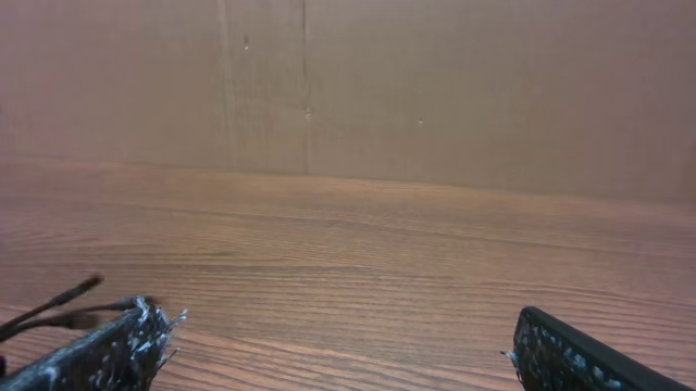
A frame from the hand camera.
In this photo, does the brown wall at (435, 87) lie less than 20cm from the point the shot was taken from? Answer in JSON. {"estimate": false}
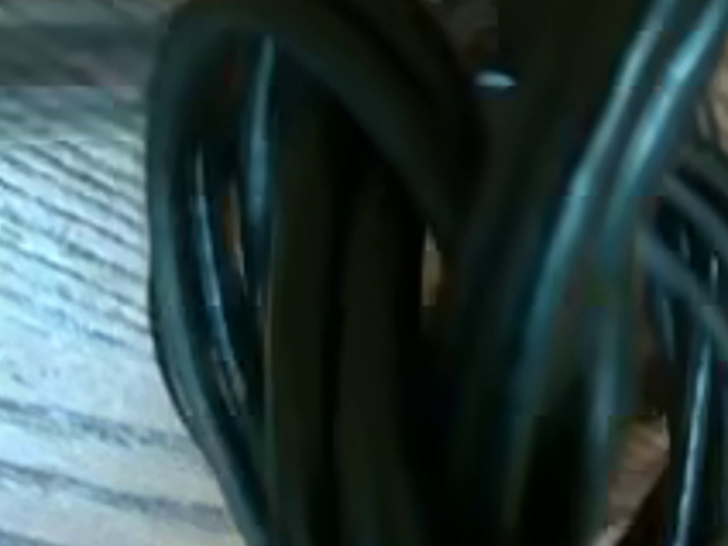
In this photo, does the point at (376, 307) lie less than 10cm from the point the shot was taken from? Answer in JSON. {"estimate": true}
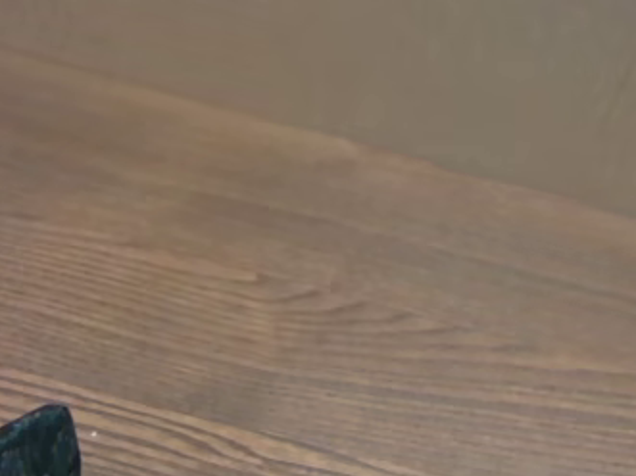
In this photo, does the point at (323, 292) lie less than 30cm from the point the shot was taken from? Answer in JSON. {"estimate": false}
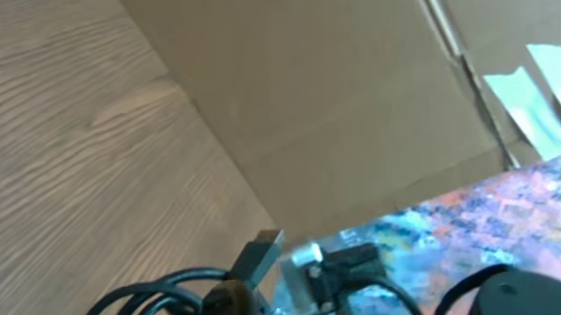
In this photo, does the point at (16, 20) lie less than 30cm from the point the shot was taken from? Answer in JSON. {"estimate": false}
